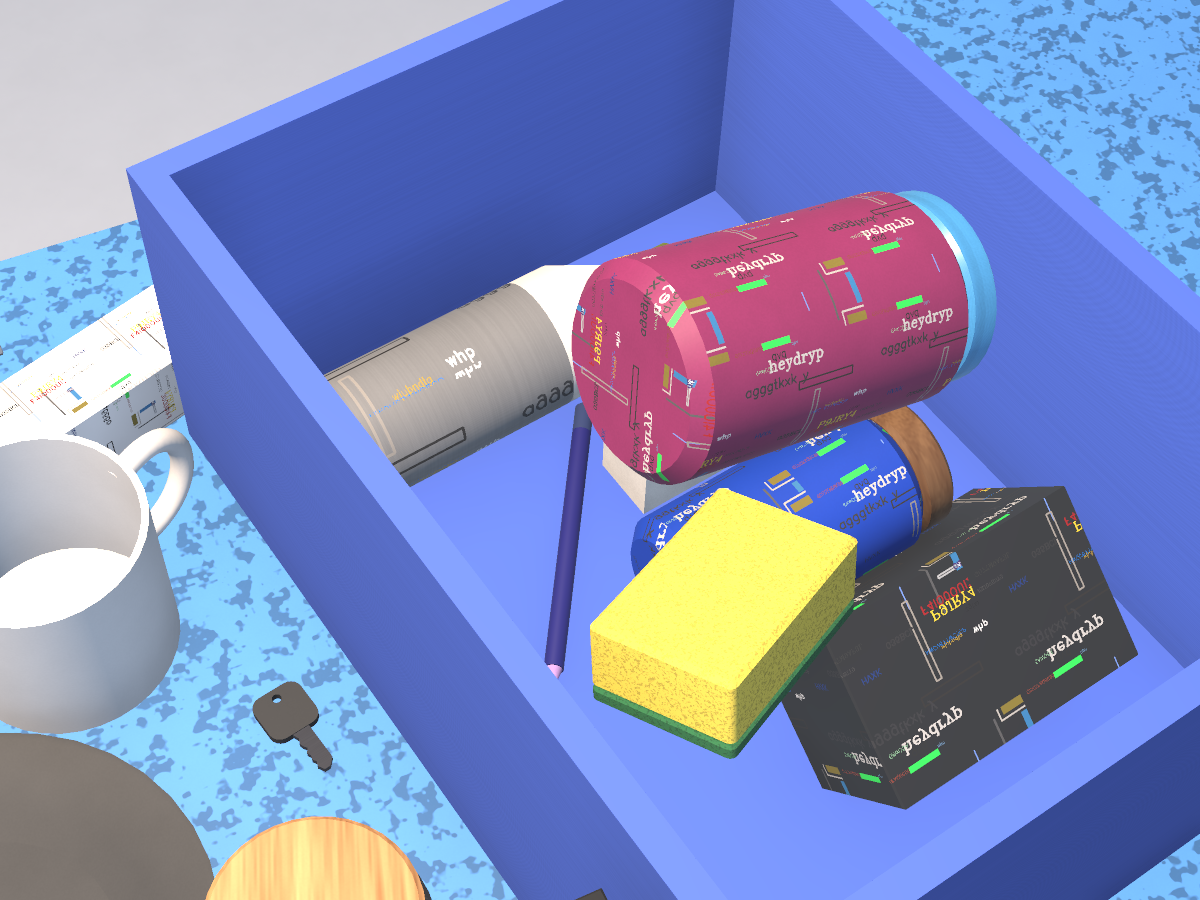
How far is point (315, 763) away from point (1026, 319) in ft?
1.120

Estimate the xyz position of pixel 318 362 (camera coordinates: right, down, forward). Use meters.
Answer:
(-0.127, -0.040, 0.895)

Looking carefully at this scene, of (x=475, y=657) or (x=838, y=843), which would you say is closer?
(x=475, y=657)

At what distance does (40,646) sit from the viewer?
751 millimetres

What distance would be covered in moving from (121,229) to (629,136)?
0.256m

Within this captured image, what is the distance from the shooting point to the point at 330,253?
847 mm

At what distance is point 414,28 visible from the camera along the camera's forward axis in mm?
2033

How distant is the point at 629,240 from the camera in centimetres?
96.8

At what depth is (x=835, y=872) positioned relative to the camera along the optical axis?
30.47 inches

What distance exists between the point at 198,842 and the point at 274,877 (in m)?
0.103

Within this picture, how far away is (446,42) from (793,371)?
224 mm

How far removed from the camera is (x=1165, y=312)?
2.410 feet

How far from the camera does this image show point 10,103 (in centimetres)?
195.4

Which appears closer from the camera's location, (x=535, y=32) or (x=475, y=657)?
(x=475, y=657)

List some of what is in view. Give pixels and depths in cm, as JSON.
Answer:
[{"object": "sponge", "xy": [723, 621], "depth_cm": 64.9}, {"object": "box", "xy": [959, 647], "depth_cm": 74.8}]

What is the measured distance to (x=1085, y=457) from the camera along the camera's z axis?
2.698 ft

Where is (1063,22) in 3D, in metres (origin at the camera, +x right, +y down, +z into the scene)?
(0.251, -0.232, 1.074)
